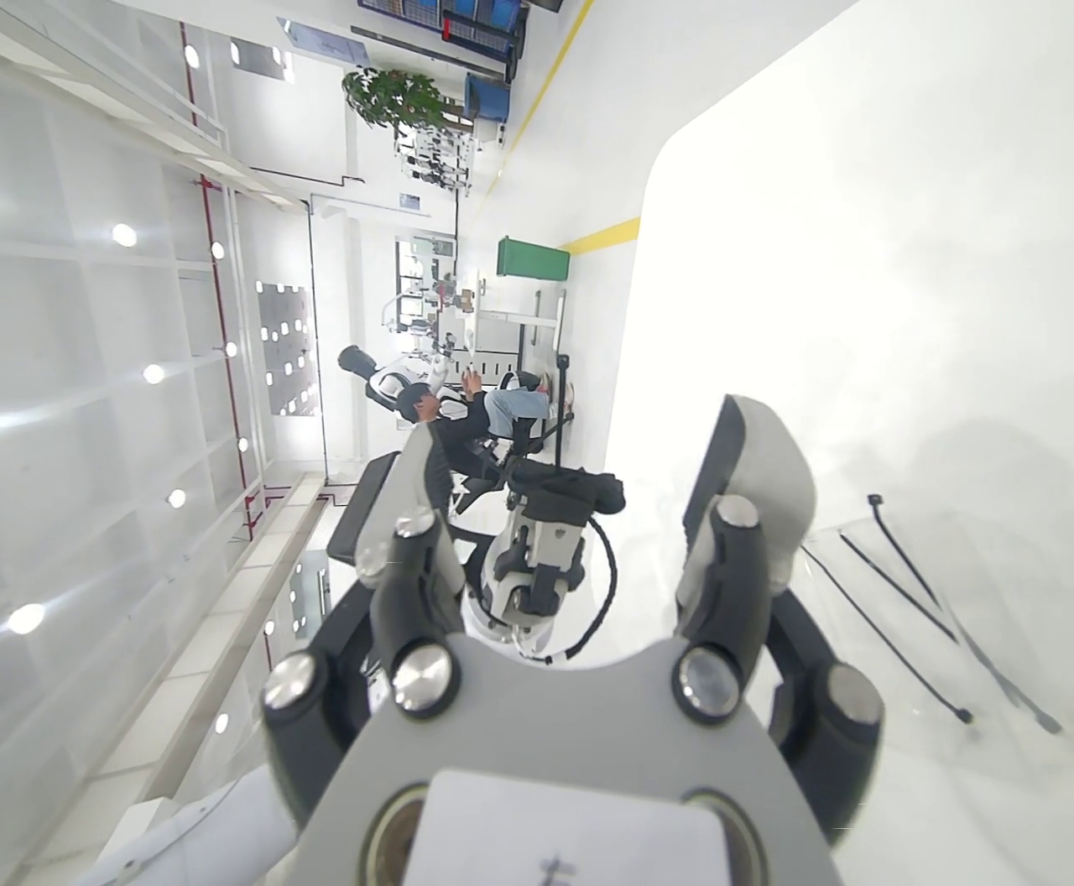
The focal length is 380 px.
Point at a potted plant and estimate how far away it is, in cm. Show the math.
Position in the image: (393, 100)
Edge pixels: (347, 97), (460, 108)
Span in pixels = sqrt((460 - 347)^2 + (108 - 97)^2) = 114 px
Real span: about 118.3 cm
Depth = focal length * real span / span in pixels = 380 * 118.3 / 114 = 394.3 cm
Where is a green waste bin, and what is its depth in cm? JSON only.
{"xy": [516, 259], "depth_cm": 244.9}
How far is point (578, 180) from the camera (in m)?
2.431
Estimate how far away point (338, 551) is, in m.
0.207
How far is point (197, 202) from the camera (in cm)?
479.8
